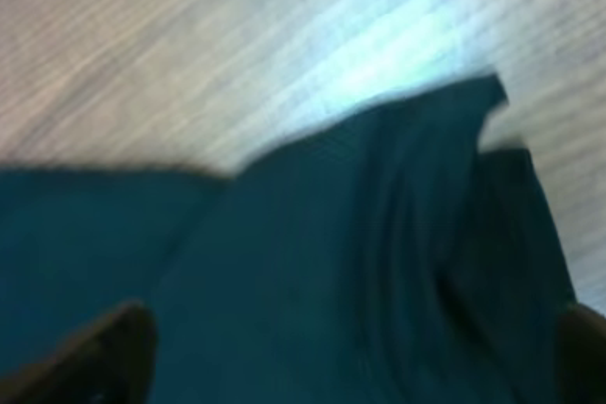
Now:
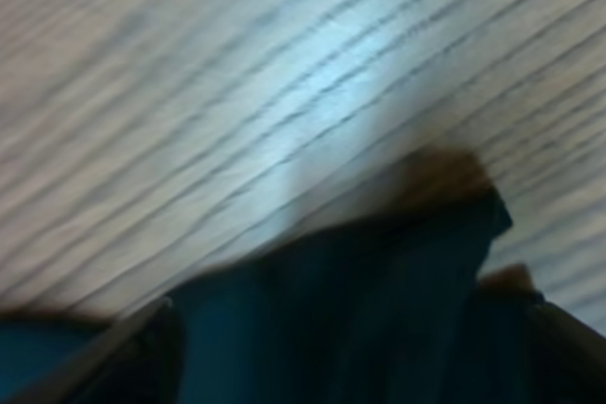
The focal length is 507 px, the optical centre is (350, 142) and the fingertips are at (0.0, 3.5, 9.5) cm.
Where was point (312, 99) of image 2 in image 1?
[369, 23]
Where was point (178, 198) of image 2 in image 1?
[275, 90]
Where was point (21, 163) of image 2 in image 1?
[165, 61]
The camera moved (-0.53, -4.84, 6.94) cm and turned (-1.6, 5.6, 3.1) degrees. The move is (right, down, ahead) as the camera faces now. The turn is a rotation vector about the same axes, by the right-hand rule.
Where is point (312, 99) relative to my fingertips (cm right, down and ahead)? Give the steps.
In image 1: (369, 23)
Lens distortion: small
With the camera's turn undone = (369, 23) rotated by (1.6, -5.6, -3.1) degrees = (312, 8)
Disparity in y = 8 − 99 = -91 px
Pixels from centre = 8 − 142 = -134 px
Depth = (focal length × move down − pixels from centre × move ahead) / disparity = (507 × (-4.84) − (-134) × 6.94) / (-91) = (-2453.88 − (-929.96)) / (-91) = -1523.92 / (-91) = 16.7 cm
Right of the camera = (x − centre x) × depth / focal length = (312 − 350) × 16.7 / 507 = -1.3 cm
Down from the camera = (y − centre y) × depth / focal length = (99 − 142) × 16.7 / 507 = -1.4 cm
Offset = (right, down, depth) − fingertips = (-1.3, -1.4, 16.7) − (0.0, 3.5, 9.5) = (-1.3, -4.9, 7.2) cm
Between the fingers? no
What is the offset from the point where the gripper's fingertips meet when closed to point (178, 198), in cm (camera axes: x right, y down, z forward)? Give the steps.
In image 1: (275, 90)
Lens distortion: small
With the camera's turn undone = (275, 90) rotated by (1.6, -5.6, -3.1) degrees = (220, 80)
Disparity in y = 80 − 198 = -118 px
Pixels from centre = 80 − 142 = -62 px
Depth = (focal length × move down − pixels from centre × move ahead) / disparity = (507 × (-4.84) − (-62) × 6.94) / (-118) = (-2453.88 − (-430.28)) / (-118) = -2023.6 / (-118) = 17.1 cm
Right of the camera = (x − centre x) × depth / focal length = (178 − 350) × 17.1 / 507 = -5.8 cm
Down from the camera = (y − centre y) × depth / focal length = (198 − 142) × 17.1 / 507 = 1.9 cm
Offset = (right, down, depth) − fingertips = (-5.8, 1.9, 17.1) − (0.0, 3.5, 9.5) = (-5.8, -1.6, 7.6) cm
Between the fingers? no
